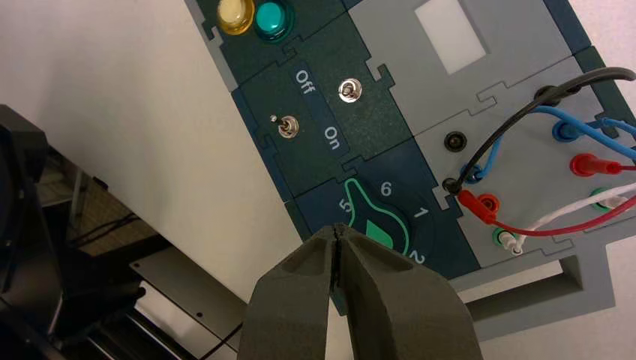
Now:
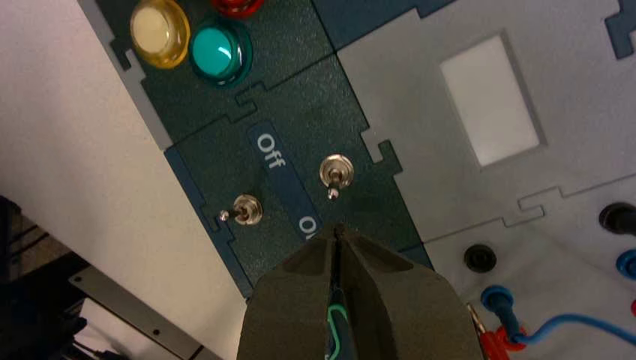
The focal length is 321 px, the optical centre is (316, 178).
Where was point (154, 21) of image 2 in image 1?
[232, 3]
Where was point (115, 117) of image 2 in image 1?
[187, 102]
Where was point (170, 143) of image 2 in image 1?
[236, 86]
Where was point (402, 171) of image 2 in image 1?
[395, 84]
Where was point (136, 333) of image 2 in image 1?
[182, 314]
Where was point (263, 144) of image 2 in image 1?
[300, 77]
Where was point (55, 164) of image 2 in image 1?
[138, 145]
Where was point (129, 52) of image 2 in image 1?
[214, 28]
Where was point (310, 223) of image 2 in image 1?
[333, 132]
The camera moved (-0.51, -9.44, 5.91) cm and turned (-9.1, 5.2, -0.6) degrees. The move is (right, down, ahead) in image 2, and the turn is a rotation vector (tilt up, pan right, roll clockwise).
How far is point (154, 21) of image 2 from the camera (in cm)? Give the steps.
Same point in image 1: (232, 3)
Lens distortion: small
With the camera's turn undone = (232, 3) rotated by (9.1, -5.2, 0.6) degrees = (191, -78)
Disparity in y = -78 - 21 = -99 px
Pixels from centre = -78 - 178 = -256 px
Depth = (focal length · move down - pixels from centre · move ahead) / disparity = (321 · (-9.44) - (-256) · 5.91) / (-99) = (-3030.24 - (-1512.96)) / (-99) = -1517.28 / (-99) = 15.3 cm
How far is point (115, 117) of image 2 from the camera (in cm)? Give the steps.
Same point in image 1: (187, 102)
Lens distortion: small
With the camera's turn undone = (187, 102) rotated by (9.1, -5.2, 0.6) degrees = (145, 39)
Disparity in y = 39 - 117 = -78 px
Pixels from centre = 39 - 178 = -139 px
Depth = (focal length · move down - pixels from centre · move ahead) / disparity = (321 · (-9.44) - (-139) · 5.91) / (-78) = (-3030.24 - (-821.49)) / (-78) = -2208.75 / (-78) = 28.3 cm
